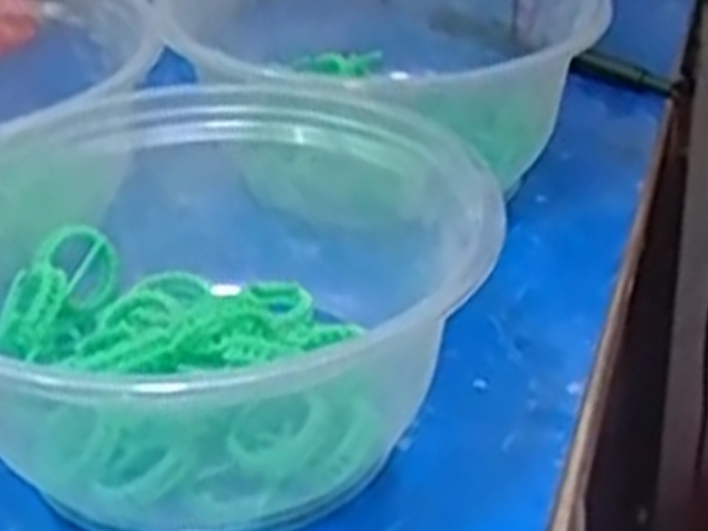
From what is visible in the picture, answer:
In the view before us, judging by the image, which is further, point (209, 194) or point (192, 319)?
point (209, 194)

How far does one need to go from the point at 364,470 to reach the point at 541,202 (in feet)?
0.490

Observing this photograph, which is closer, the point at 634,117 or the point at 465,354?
the point at 465,354

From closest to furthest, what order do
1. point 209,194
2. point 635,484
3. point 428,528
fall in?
point 428,528 < point 209,194 < point 635,484

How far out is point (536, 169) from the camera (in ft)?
1.478

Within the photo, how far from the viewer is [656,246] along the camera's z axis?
888mm

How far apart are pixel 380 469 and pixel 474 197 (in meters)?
0.066

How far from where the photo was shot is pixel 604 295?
38.2cm

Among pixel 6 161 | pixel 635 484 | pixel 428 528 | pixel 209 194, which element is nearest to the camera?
pixel 428 528

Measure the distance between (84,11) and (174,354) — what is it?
0.554 feet

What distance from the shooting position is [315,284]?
1.333 ft

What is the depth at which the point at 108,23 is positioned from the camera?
1.434 feet

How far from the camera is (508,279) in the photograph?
39.2 cm

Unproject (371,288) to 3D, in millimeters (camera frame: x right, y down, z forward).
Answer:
(5, 6, 368)

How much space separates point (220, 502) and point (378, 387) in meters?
0.043

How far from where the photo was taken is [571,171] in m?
0.448

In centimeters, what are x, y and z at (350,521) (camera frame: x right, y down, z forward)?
(-0.1, 5.7, 30.9)

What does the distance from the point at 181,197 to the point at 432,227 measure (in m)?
0.127

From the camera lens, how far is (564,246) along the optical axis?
16.03 inches

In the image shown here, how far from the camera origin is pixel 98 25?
442mm

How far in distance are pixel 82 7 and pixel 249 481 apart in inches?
8.15

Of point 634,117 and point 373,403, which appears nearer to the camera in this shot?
point 373,403

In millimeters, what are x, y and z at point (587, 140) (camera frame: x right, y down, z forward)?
(78, -42, 463)
